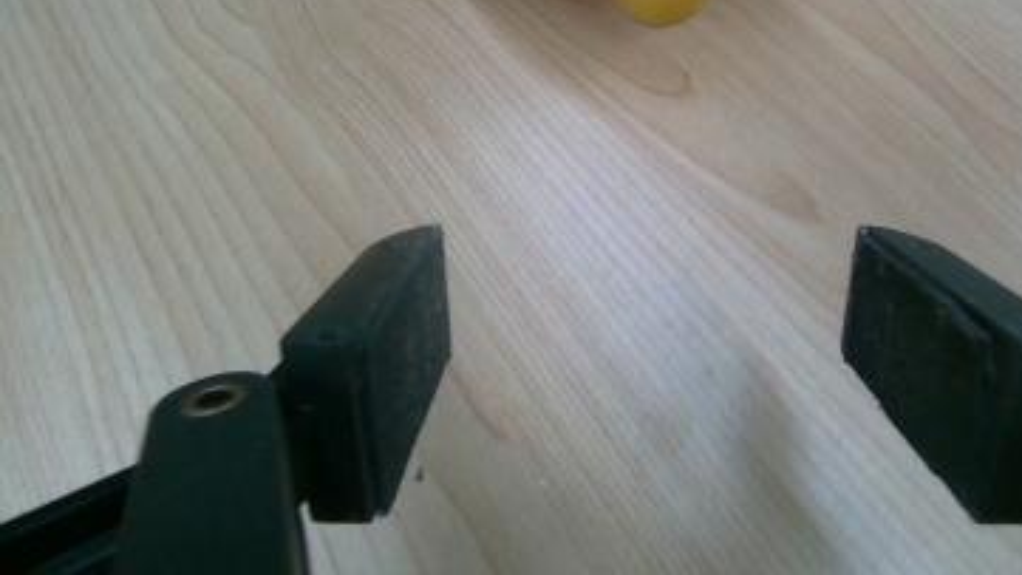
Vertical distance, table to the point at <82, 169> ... 0.0 cm.
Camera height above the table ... 14.4 cm.
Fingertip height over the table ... 3.8 cm.
